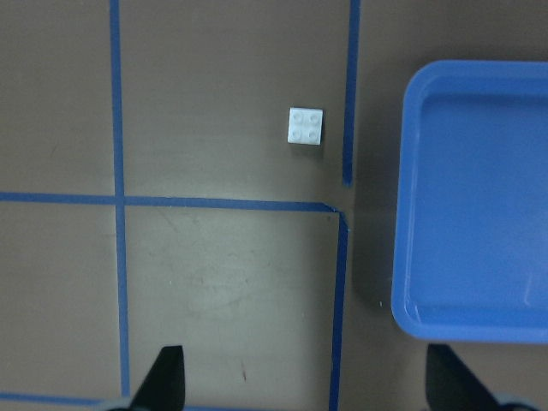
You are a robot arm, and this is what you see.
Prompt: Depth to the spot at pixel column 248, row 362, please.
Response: About 45.1 centimetres.

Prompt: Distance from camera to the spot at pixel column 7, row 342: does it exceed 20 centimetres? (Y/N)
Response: Y.

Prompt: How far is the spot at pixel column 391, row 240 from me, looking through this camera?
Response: About 42.0 centimetres.

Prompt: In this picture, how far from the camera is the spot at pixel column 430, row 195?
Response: About 40.9 centimetres.

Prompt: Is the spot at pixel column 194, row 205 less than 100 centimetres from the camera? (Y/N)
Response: Y.

